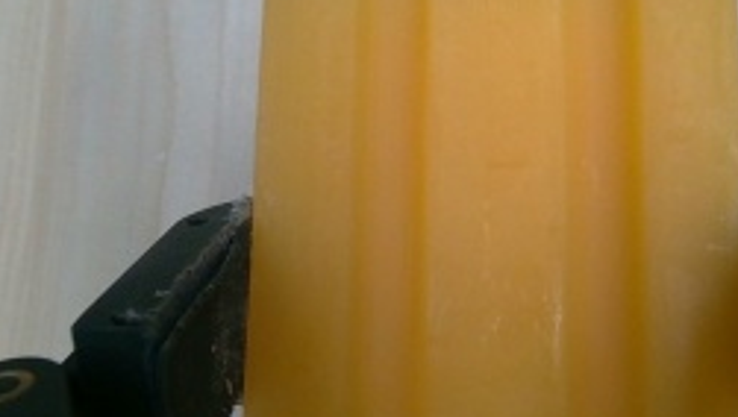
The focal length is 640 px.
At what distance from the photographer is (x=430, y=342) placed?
0.077 metres

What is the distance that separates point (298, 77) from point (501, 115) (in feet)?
0.088

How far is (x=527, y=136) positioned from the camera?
0.079 meters

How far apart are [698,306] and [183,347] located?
6.1 cm

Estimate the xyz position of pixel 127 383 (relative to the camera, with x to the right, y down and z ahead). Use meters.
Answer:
(-0.024, 0.018, 0.068)

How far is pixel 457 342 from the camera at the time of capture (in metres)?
0.076

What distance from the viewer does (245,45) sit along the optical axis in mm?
193

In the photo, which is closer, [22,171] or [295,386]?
[295,386]

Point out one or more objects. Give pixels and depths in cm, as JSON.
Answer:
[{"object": "block", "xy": [495, 245], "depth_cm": 7.7}]

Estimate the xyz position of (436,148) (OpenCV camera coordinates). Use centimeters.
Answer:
(0.9, -0.8, 8.0)

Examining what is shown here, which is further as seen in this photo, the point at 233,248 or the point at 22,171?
the point at 22,171

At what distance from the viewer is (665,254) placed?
0.076m

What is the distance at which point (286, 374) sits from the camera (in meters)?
0.081

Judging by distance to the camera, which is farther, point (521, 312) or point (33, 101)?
point (33, 101)

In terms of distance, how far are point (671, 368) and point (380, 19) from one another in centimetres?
5.7

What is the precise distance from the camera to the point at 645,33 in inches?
3.11

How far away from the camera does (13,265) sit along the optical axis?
0.196 metres

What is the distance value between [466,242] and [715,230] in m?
0.032
